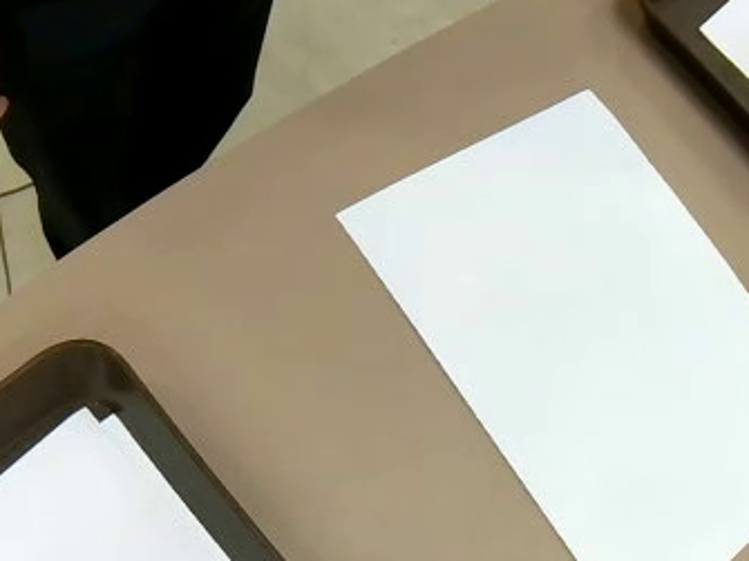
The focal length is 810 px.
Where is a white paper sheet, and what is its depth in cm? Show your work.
Position in the image: (564, 287)
Endpoints: (470, 151), (744, 543)
Size in pixels = sqrt((744 - 470)**2 + (543 - 151)**2) = 478 px
Real size ~ 29.2 cm
Depth = focal length * real size / size in pixels = 810 * 29.2 / 478 = 49.5 cm
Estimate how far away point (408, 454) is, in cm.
42.0
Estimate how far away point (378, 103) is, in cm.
48.1
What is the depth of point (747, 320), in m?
0.502
